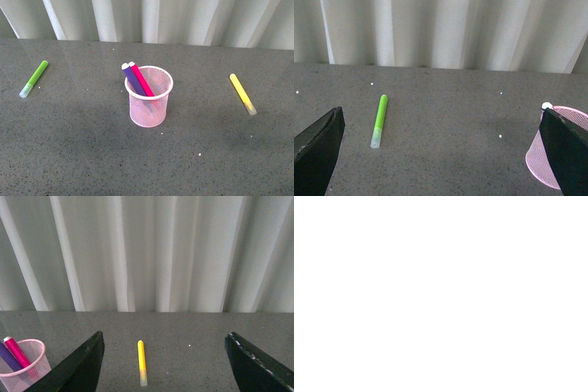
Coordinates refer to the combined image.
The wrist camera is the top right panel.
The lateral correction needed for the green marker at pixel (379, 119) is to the left.
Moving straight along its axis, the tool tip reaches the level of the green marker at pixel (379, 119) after 27.7 centimetres.
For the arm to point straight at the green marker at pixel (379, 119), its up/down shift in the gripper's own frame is 25.5 centimetres down.
